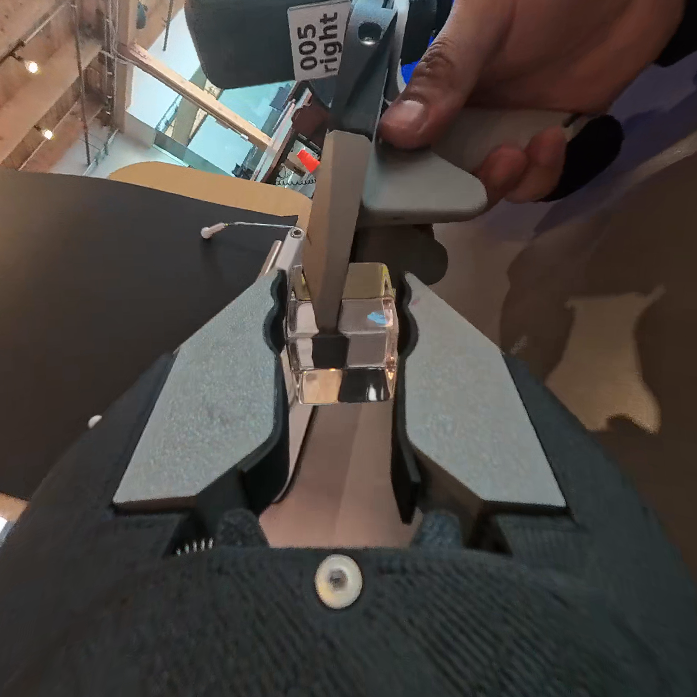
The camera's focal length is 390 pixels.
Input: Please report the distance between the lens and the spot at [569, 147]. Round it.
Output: I'd say 6 inches.
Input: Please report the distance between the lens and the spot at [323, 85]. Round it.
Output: I'd say 95 inches.
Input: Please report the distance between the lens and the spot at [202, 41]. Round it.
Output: I'd say 7 inches.
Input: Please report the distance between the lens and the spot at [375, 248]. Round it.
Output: I'd say 7 inches.
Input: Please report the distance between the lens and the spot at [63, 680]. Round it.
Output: I'd say 2 inches.
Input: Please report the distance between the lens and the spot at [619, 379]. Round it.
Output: I'd say 6 inches.
